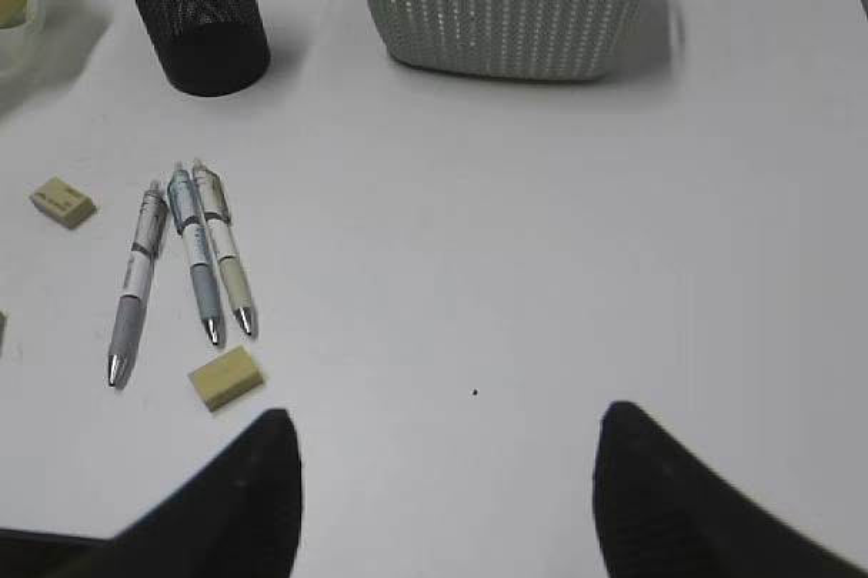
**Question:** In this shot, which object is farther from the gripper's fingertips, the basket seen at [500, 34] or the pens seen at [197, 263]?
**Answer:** The basket

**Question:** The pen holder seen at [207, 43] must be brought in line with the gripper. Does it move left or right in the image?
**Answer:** Right

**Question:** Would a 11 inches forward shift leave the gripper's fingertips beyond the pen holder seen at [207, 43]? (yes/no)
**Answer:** No

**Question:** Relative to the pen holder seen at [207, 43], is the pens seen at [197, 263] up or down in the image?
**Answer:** Down

